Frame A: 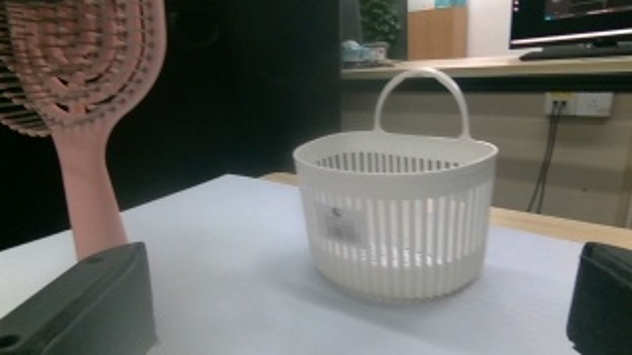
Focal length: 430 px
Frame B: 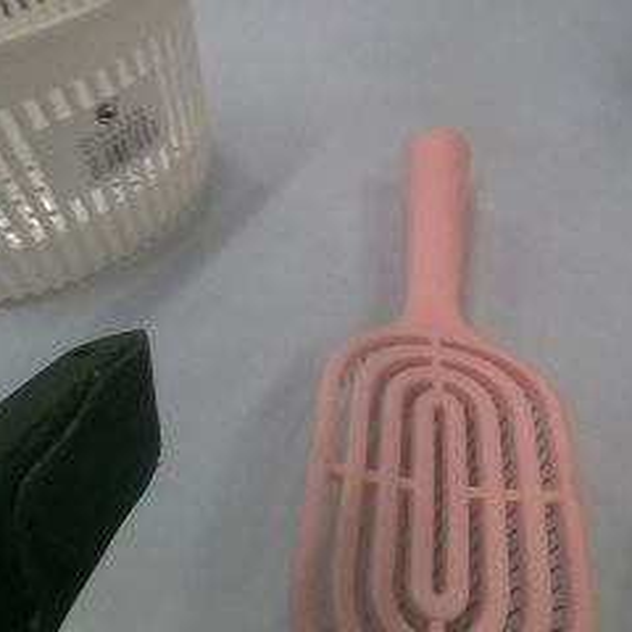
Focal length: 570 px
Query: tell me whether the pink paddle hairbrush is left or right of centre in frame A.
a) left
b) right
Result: a) left
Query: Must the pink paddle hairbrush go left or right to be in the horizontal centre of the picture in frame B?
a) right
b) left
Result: b) left
